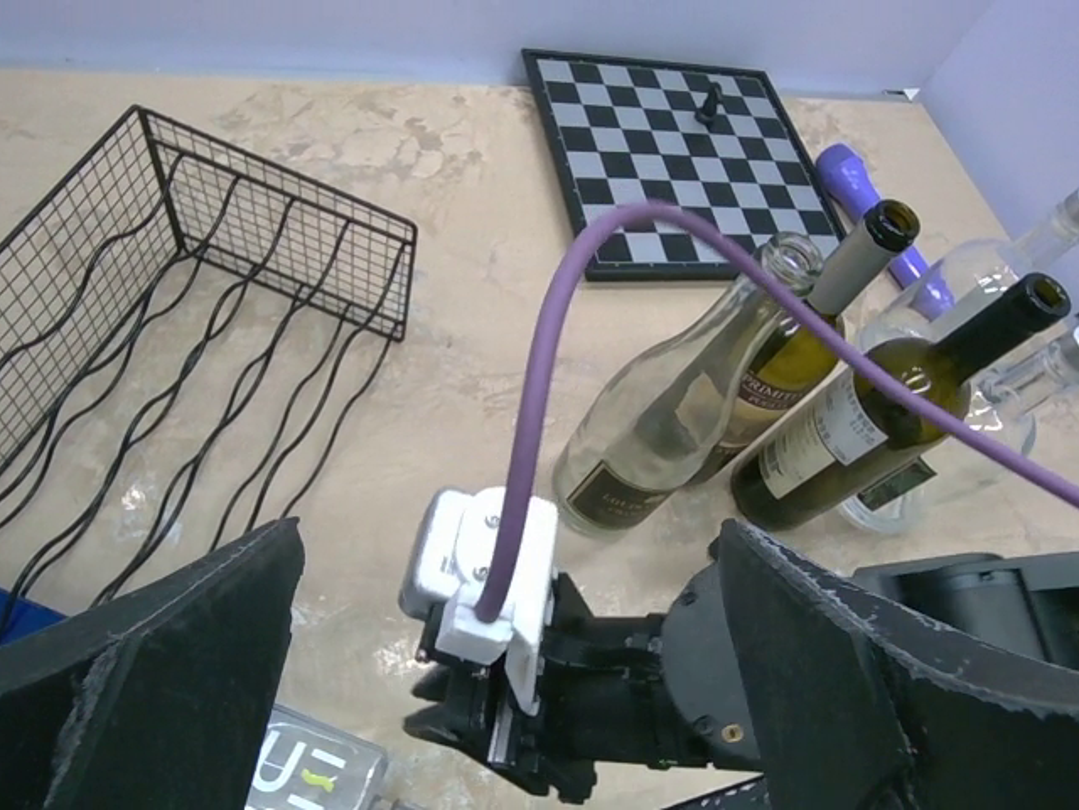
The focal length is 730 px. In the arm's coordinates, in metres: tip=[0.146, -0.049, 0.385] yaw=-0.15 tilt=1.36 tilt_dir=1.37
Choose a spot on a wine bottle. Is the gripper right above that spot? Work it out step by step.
Wine bottle: pixel (649, 429)
Going straight down, the gripper lands at: (393, 727)
Error right in the picture: about 0.126 m
Error up in the picture: about 0.151 m
Picture right, in the arm's axes = (cos(yaw), sin(yaw)) = (cos(-0.15), sin(-0.15)) = (0.989, -0.149)
Picture up, in the arm's axes = (-sin(yaw), cos(yaw)) = (0.149, 0.989)
Move = error right * picture right + error up * picture up = 0.126 * (0.989, -0.149) + 0.151 * (0.149, 0.989) = (0.147, 0.131) m
Target = tip + move = (0.146, -0.049) + (0.147, 0.131) = (0.293, 0.082) m
Distance to move = sqrt(0.147^2 + 0.131^2) = 0.197 m
Lined up (within 0.02 m)? 0.197 >= 0.02, so no
